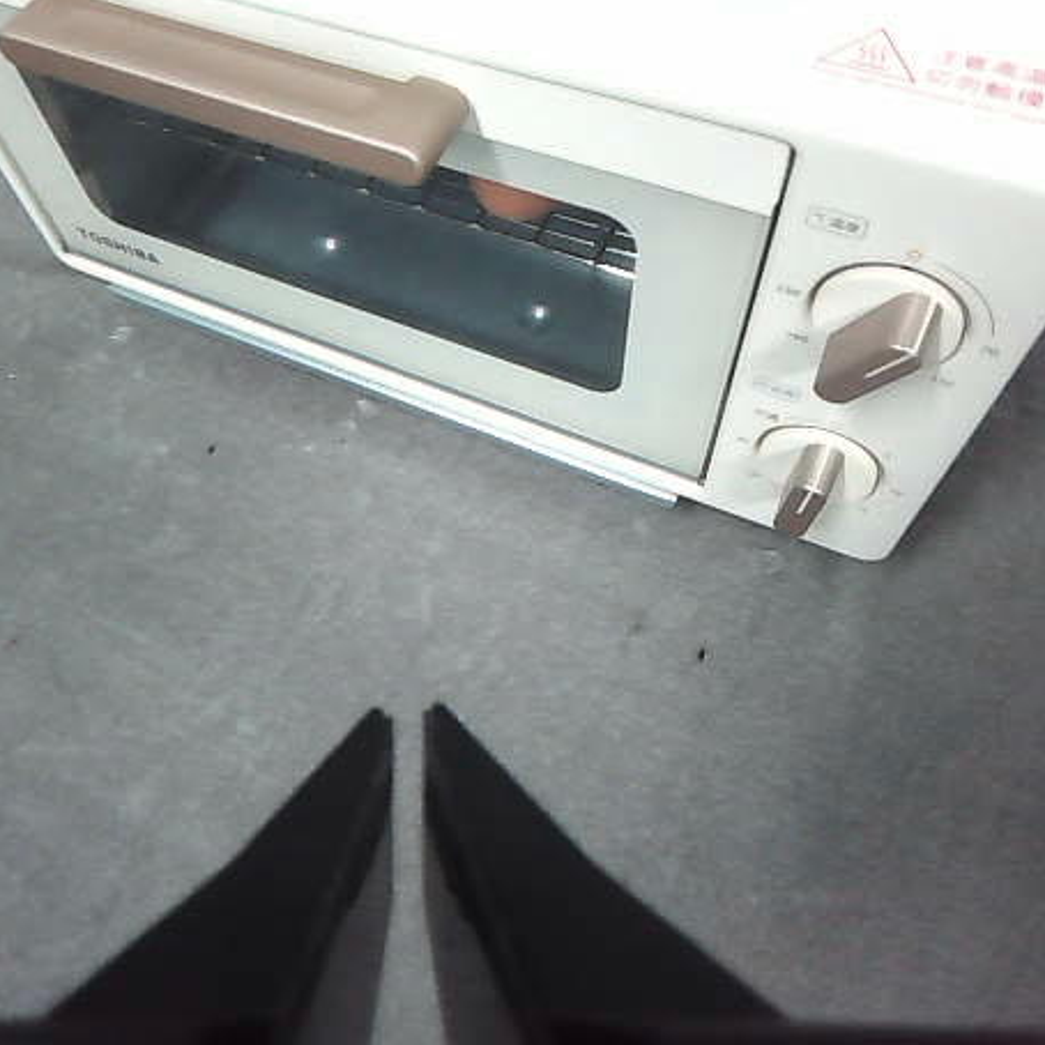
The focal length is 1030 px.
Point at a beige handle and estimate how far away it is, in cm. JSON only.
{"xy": [387, 130], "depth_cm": 25.6}
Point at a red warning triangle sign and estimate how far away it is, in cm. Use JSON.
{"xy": [873, 56], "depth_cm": 22.9}
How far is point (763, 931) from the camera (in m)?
0.334
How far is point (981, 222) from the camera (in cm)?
22.1
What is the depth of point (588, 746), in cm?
36.7
